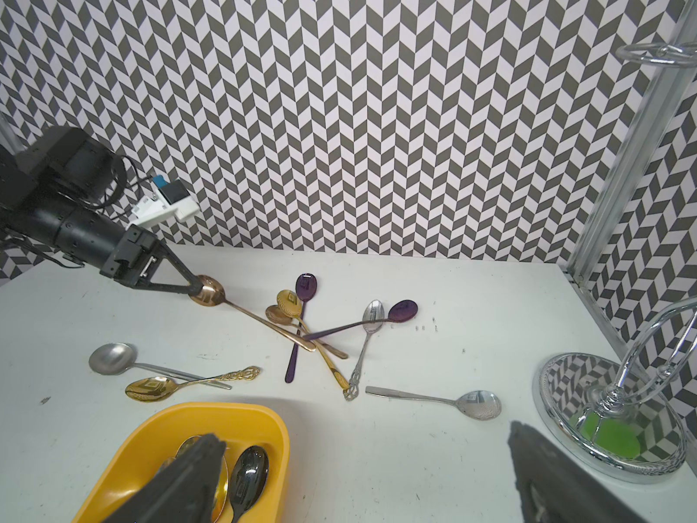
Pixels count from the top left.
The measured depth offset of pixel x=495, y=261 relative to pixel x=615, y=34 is twenty centimetres.
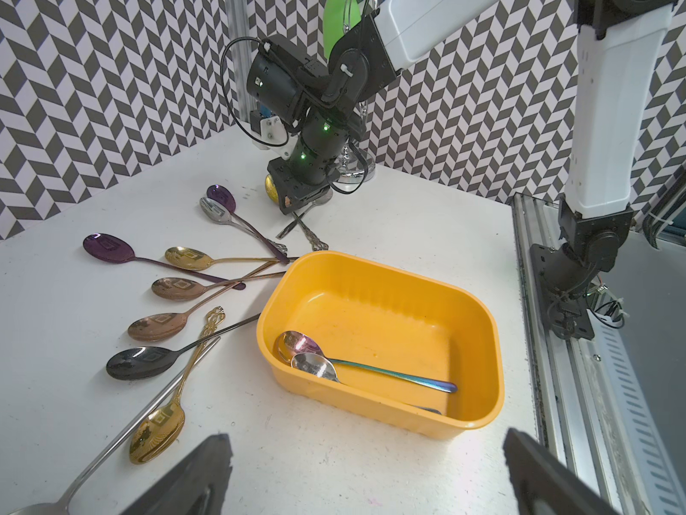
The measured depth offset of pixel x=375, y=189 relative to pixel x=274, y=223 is twelve centimetres.
